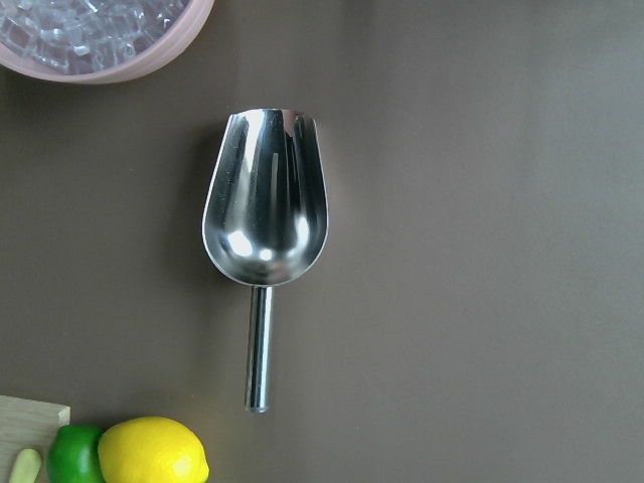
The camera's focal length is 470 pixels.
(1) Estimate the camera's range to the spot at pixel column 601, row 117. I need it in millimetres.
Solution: 376 millimetres
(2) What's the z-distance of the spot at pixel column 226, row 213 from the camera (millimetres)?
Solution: 368 millimetres
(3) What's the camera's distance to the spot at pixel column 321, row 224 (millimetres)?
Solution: 359 millimetres
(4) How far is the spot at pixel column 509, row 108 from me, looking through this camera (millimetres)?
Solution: 380 millimetres
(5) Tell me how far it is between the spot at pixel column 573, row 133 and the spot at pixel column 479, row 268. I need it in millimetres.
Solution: 133 millimetres
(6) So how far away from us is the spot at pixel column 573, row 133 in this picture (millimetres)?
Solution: 378 millimetres
